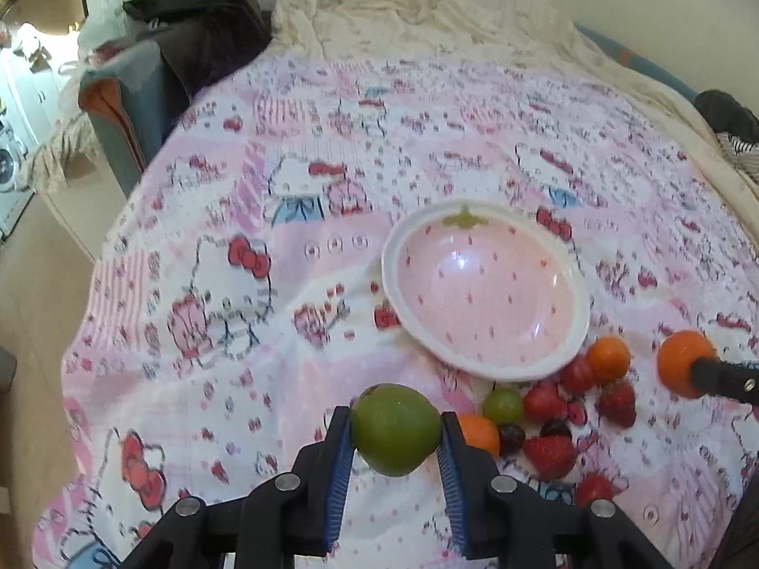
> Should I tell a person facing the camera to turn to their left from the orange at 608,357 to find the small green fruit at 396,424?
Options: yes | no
no
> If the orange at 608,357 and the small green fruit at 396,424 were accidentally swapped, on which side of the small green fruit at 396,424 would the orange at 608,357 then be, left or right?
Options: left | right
left
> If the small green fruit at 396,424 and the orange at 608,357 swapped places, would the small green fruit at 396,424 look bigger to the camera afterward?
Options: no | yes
no
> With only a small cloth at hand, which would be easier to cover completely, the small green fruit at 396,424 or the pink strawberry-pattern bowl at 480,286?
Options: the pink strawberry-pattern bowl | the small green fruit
the small green fruit
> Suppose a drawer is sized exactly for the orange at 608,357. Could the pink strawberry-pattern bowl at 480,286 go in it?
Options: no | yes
no
